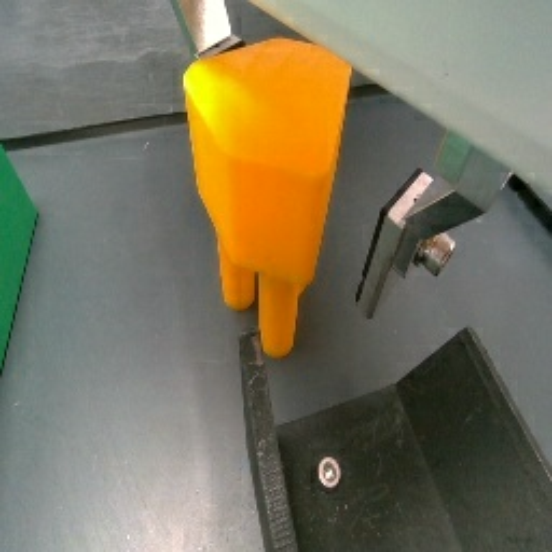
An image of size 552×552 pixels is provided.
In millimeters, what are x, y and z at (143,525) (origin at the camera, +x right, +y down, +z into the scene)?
(-54, 79, 142)

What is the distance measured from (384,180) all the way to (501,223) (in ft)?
0.27

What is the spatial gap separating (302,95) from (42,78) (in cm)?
24.1

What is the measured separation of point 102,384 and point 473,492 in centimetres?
17.3

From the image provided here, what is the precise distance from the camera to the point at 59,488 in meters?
0.15

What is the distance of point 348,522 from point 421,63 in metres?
0.13

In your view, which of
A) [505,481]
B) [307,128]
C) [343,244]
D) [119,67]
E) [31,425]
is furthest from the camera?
[119,67]

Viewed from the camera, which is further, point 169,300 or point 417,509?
point 169,300

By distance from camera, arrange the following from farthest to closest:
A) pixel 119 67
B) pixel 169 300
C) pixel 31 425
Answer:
pixel 119 67 > pixel 169 300 > pixel 31 425

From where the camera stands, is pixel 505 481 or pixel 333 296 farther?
pixel 333 296

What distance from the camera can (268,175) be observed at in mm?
104

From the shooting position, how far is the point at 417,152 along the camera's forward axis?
27.1 centimetres

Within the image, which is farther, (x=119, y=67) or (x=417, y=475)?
(x=119, y=67)

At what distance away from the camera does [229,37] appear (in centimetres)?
14.5

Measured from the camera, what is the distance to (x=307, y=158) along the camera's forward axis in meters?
0.10

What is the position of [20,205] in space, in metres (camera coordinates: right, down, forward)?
(-0.156, -0.034, 0.209)

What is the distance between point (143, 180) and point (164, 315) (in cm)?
9.5

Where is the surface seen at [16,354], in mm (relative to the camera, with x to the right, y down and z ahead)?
(-135, 31, 178)

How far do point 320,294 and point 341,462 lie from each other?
0.07 meters

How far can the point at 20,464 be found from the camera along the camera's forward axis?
0.500 ft

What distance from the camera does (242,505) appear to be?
0.482 ft

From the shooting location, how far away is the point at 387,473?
0.15m

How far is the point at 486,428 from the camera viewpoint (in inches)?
5.36
